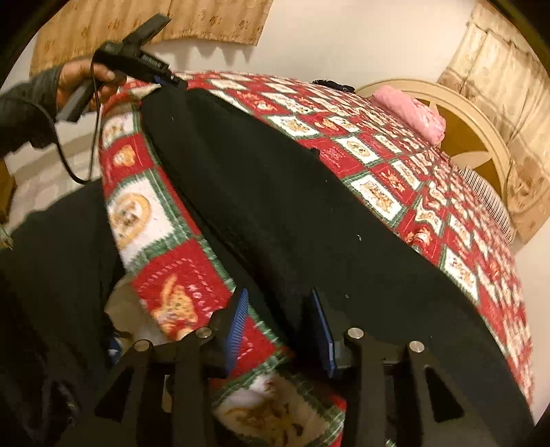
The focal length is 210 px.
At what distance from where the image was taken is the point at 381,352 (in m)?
0.061

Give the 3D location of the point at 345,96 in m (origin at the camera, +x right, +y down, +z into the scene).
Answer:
(0.343, -0.708, 0.852)

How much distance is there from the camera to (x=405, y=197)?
0.991 ft

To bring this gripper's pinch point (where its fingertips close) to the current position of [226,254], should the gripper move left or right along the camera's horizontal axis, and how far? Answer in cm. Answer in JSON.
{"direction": "left", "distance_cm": 3.6}

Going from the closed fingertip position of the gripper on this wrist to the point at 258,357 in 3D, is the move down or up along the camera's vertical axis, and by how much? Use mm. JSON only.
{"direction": "down", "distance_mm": 34}

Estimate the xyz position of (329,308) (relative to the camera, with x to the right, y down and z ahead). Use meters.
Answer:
(0.024, 0.033, 0.092)

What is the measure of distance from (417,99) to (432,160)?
1036mm

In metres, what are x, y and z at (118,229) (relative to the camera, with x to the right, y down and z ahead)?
(-0.128, -0.006, 0.136)

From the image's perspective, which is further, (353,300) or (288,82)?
(288,82)

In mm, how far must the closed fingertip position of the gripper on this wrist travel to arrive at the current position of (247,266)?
29

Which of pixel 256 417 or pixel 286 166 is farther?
pixel 286 166

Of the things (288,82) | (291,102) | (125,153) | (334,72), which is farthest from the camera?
(334,72)

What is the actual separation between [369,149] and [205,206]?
35.9 cm

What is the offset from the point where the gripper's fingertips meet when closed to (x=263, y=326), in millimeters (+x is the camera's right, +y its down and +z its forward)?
(-9, 19, -6)

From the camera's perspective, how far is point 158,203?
0.151 m

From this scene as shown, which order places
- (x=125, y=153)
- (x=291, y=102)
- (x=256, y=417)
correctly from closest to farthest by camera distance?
(x=256, y=417) < (x=125, y=153) < (x=291, y=102)

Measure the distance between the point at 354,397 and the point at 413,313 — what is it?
0.121 metres

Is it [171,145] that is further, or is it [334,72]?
[334,72]

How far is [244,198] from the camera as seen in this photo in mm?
165

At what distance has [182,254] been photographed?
133 millimetres

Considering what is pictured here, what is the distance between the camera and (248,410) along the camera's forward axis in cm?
10.4

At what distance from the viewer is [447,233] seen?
281 millimetres

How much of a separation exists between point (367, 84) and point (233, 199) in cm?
204.6

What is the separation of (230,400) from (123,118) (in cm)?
36.9

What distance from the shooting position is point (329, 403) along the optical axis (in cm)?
9.6

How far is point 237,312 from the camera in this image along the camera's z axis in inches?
3.61

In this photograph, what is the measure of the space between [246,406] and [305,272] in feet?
0.333
